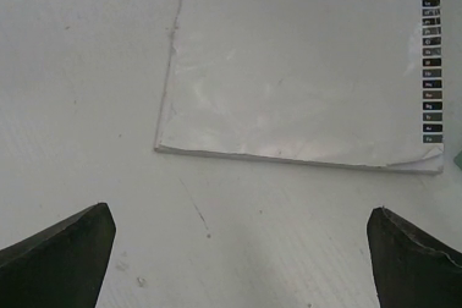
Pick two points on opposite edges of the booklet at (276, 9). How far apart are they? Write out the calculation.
Actual size ≈ 18.2 cm
Edge pixels: (181, 3), (440, 21)
Apparent size = √((440 − 181)² + (21 − 3)²) = 260 px
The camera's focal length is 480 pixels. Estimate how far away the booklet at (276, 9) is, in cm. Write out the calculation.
Distance = focal length × actual size / apparent size = 480 × 18.2 / 260 = 33.6 cm
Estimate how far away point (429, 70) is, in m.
0.312
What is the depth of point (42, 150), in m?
0.311
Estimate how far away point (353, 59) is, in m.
0.322
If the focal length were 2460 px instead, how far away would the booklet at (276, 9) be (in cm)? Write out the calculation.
Distance = focal length × actual size / apparent size = 2460 × 18.2 / 260 = 172.2 cm
